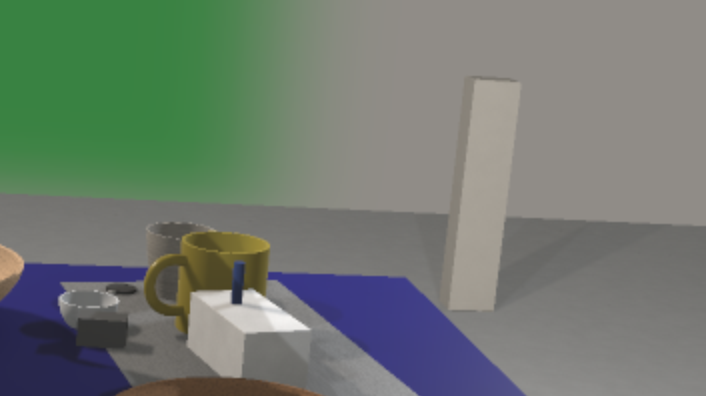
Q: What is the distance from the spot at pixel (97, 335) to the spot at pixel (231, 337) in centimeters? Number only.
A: 13
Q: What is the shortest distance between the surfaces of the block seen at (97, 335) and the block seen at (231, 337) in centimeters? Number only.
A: 5
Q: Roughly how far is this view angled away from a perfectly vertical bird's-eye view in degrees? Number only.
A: 79
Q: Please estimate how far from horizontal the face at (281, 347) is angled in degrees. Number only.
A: 90
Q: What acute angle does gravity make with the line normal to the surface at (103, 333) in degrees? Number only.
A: 90
